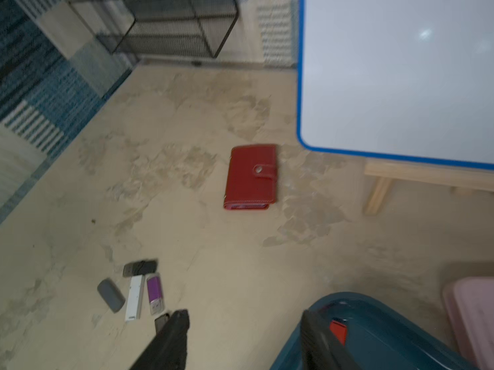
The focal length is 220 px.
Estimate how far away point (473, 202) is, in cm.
27.1
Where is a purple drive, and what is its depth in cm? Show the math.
Position in the image: (155, 298)
Edges: (152, 273), (158, 313)
Apparent size = sqrt((158 - 152)**2 + (313 - 273)**2) = 40 px
Physical size ~ 5.5 cm
Distance = focal length * physical size / apparent size = 220 * 5.5 / 40 = 30.2 cm
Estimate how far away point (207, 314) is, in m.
0.294
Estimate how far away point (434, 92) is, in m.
0.190
